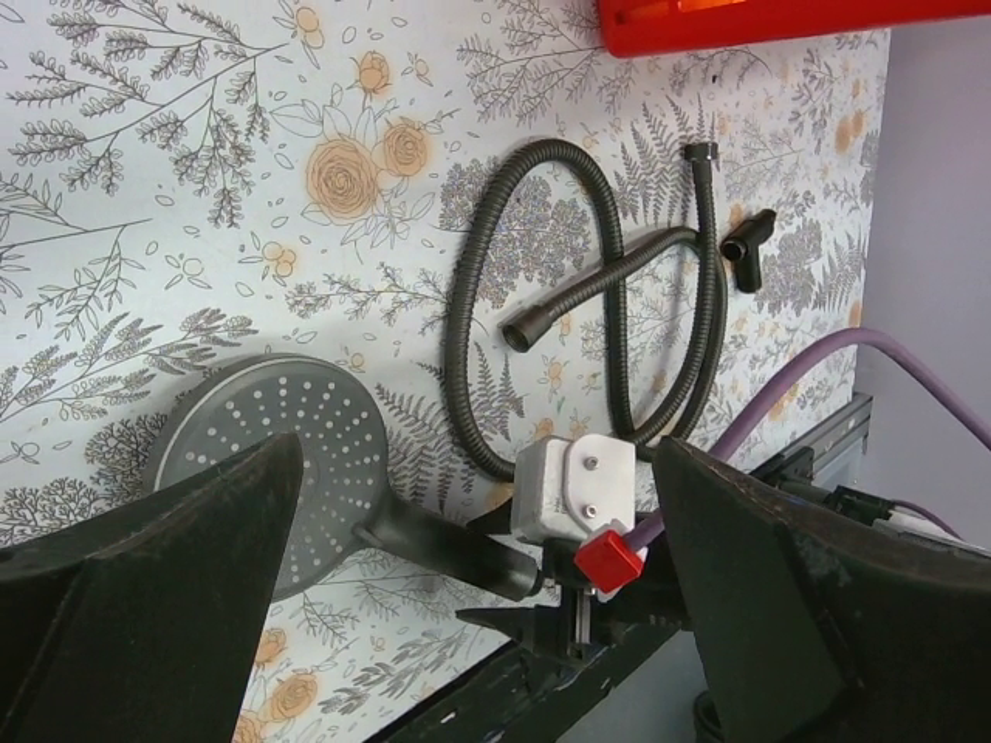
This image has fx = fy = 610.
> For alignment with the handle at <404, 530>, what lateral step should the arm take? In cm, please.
4.2 to the left
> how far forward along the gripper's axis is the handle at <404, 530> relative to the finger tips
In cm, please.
6.7
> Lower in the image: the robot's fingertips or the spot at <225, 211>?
the robot's fingertips
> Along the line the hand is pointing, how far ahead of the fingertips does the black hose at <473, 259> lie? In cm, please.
19.6
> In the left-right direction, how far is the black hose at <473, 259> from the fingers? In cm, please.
0.6 to the left
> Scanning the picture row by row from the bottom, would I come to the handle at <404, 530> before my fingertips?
yes
